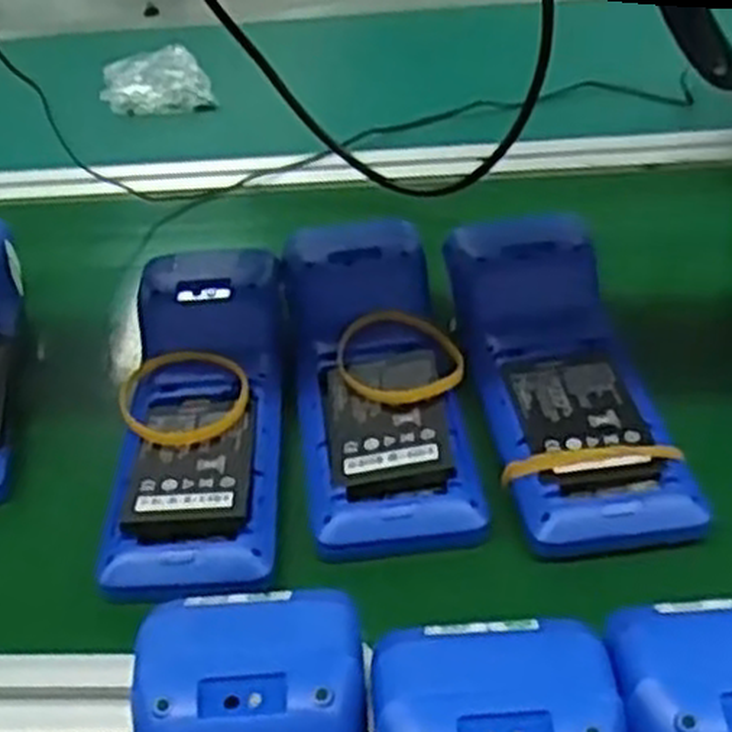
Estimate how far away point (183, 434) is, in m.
0.526
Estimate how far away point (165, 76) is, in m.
0.876
